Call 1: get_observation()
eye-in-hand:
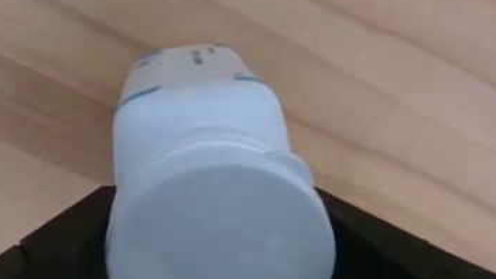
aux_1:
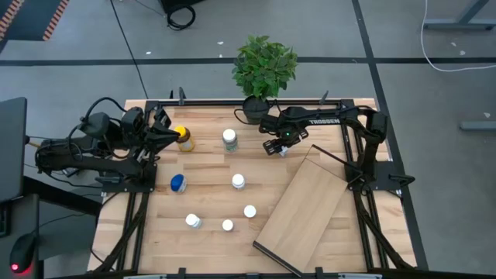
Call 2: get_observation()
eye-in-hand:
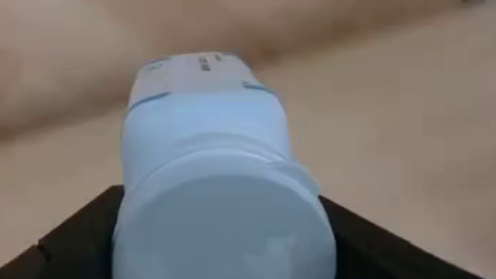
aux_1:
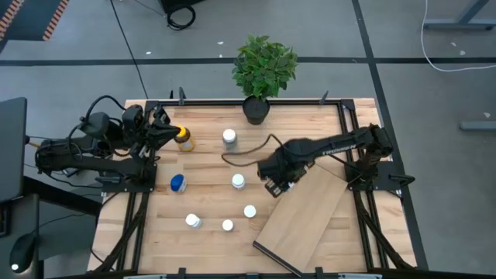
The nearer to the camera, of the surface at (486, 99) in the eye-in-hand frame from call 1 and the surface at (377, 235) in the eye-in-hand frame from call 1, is the surface at (377, 235) in the eye-in-hand frame from call 1.
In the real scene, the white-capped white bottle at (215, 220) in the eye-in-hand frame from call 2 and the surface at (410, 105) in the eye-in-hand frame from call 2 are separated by 18cm, point to point.
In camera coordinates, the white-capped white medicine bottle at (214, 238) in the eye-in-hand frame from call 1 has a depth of 8cm.
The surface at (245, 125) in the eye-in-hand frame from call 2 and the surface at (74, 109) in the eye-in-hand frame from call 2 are 19cm apart.
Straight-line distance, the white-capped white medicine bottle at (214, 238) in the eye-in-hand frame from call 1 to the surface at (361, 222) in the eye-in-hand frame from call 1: 3cm.
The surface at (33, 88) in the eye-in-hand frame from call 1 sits 14cm from the camera.
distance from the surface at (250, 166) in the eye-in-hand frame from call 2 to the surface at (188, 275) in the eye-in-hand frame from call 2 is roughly 2cm
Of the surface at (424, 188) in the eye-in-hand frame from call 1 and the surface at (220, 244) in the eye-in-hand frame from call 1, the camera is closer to the surface at (220, 244) in the eye-in-hand frame from call 1.
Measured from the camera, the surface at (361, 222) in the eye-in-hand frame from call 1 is 9cm away.
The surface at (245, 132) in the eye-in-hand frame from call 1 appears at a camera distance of 9cm.
